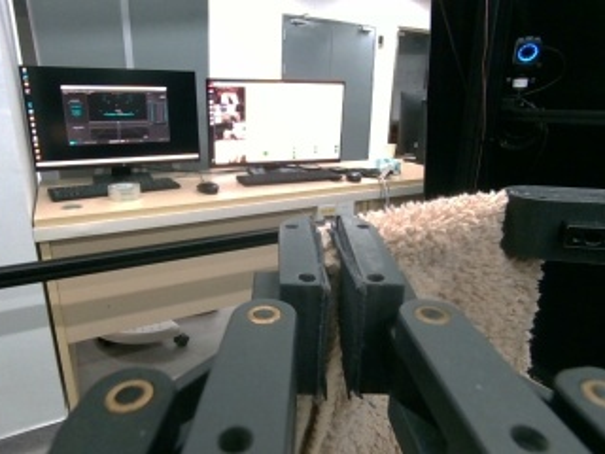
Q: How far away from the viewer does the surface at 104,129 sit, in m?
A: approx. 1.46 metres
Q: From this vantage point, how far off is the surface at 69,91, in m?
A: approx. 1.37 metres
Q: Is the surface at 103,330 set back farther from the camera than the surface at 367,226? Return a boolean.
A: true
